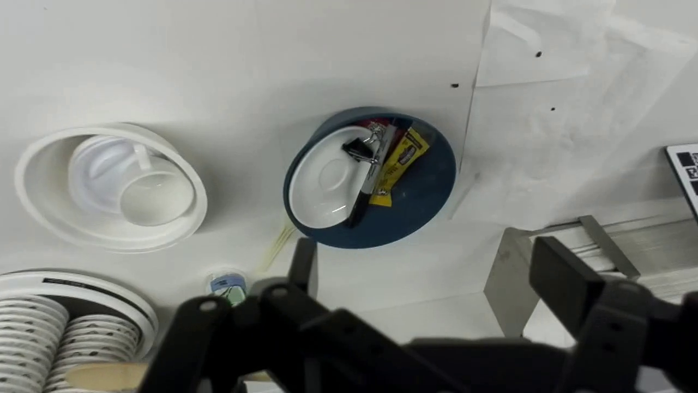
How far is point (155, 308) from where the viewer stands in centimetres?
59.5

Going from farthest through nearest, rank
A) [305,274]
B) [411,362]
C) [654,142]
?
[654,142] → [305,274] → [411,362]

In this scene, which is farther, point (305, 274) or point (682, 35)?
point (682, 35)

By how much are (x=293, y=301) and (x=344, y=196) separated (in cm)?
35.7

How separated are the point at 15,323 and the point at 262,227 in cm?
29.3

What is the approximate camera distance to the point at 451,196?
52.8 cm

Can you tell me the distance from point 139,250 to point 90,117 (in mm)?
138

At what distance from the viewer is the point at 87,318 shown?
1.725 ft

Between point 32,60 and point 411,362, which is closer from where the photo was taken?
point 411,362

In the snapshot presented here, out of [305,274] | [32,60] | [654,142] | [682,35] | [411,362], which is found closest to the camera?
[411,362]

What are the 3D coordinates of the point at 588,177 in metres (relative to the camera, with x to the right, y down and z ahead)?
(0.321, -0.029, 0.543)

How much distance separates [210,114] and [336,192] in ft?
0.521

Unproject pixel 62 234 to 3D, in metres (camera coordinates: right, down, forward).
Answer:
(-0.272, 0.034, 0.377)

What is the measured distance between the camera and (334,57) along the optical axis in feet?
1.221

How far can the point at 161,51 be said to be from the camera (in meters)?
0.344

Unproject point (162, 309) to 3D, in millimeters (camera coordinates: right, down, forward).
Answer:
(-283, 166, 601)

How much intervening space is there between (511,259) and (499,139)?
0.217m

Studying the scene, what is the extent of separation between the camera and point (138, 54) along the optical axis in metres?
0.343

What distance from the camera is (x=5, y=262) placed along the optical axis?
47.8cm

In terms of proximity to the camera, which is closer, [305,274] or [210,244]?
[305,274]

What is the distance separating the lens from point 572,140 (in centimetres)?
49.3

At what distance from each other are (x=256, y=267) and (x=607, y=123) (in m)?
0.489

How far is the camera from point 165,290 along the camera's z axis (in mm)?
570
